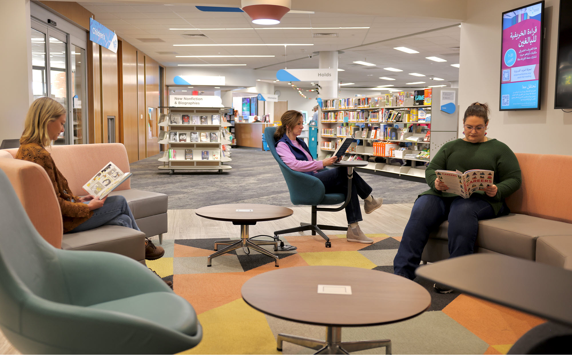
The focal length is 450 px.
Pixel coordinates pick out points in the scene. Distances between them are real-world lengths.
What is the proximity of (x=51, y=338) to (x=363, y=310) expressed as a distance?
0.95m

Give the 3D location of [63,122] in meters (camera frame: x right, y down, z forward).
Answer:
(-1.27, -0.31, 2.54)

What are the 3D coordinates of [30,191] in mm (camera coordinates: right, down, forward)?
(-1192, 63, 2082)

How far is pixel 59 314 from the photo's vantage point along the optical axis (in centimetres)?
119

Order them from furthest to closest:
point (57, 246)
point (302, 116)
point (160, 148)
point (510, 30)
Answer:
point (160, 148)
point (510, 30)
point (302, 116)
point (57, 246)

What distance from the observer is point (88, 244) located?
2.35 m

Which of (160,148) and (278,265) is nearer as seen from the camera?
(278,265)

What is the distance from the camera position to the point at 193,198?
6.36m

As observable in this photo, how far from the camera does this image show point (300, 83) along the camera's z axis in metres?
21.0

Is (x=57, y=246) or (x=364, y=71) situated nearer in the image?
(x=57, y=246)

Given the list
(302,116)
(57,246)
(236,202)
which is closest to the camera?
(57,246)

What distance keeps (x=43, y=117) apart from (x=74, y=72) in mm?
6261

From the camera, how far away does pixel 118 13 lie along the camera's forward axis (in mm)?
8469

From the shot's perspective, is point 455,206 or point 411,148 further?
point 411,148

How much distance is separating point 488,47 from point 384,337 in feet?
14.7

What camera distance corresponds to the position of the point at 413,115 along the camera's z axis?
29.6 feet

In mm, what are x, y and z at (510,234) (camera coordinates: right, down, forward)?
(1300, 330, 2588)

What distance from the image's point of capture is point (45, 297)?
1504 mm

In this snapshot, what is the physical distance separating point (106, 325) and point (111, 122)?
9.75m

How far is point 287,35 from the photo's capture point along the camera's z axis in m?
10.2

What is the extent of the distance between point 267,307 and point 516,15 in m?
4.64

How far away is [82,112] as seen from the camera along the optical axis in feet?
27.7

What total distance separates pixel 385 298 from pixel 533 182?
1.97m
